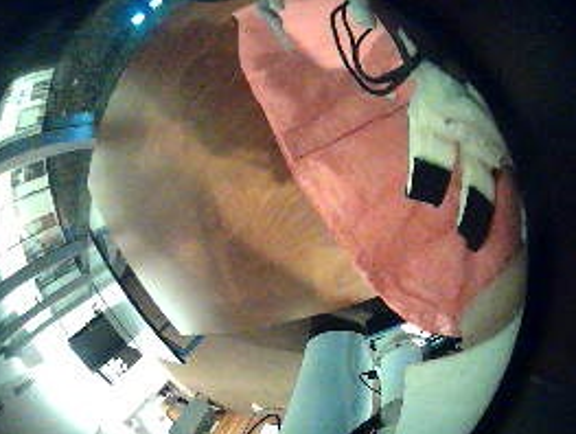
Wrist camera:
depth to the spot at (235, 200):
20.7 cm.
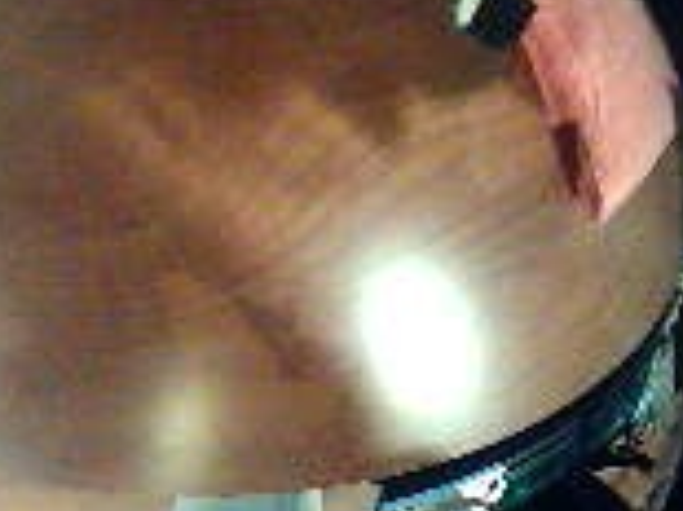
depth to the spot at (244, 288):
11.6 cm.
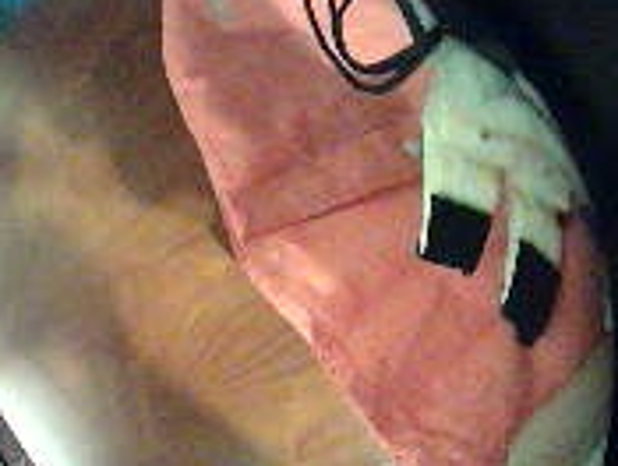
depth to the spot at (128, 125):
17.7 cm.
